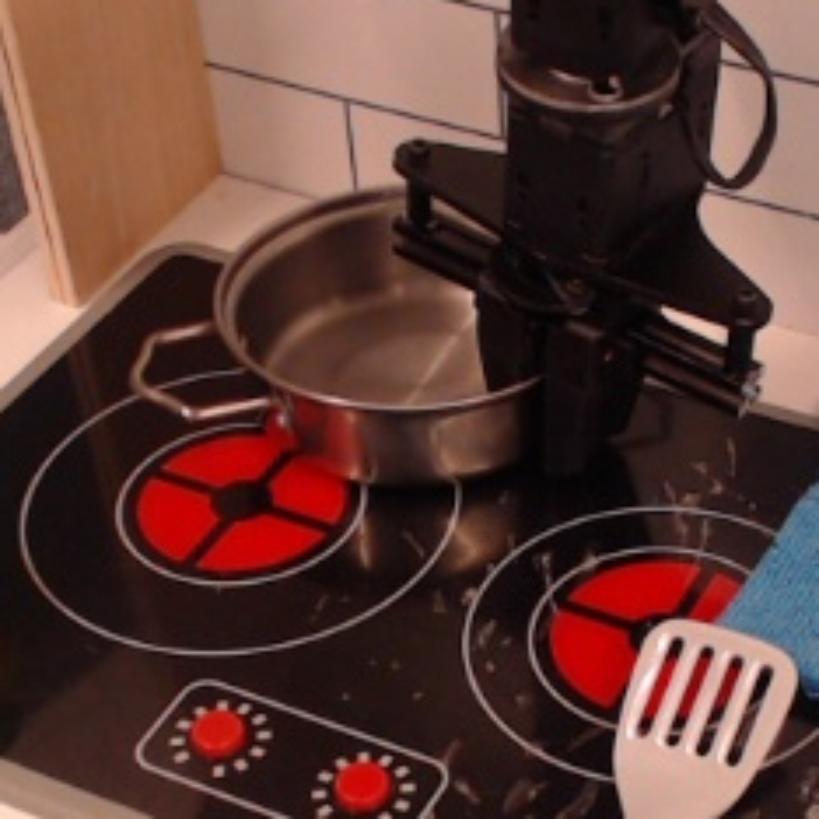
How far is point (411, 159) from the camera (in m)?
0.504
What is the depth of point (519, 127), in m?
0.464
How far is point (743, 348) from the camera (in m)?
0.477
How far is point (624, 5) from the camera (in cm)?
43.1
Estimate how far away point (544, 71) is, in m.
0.448
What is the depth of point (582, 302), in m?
0.498
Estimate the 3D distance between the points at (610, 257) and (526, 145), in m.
0.031
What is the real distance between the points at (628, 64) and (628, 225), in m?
0.042
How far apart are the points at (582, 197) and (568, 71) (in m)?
0.029
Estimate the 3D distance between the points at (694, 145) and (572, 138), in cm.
3.9
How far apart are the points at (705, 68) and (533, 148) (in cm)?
4.3
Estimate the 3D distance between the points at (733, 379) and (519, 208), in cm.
6.2
